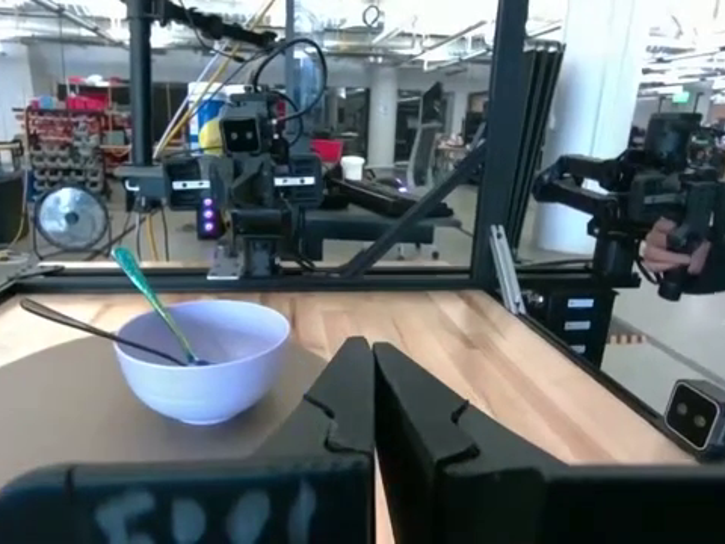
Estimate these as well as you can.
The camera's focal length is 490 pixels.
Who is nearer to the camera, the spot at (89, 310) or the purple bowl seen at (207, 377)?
purple bowl seen at (207, 377)

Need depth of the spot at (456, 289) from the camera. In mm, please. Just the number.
616

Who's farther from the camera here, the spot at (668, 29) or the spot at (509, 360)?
spot at (668, 29)

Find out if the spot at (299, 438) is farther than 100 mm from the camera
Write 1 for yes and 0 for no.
0

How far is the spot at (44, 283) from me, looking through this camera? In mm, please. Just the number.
566

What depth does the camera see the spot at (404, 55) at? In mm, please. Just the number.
3245

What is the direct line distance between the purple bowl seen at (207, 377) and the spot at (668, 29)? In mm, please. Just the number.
4299

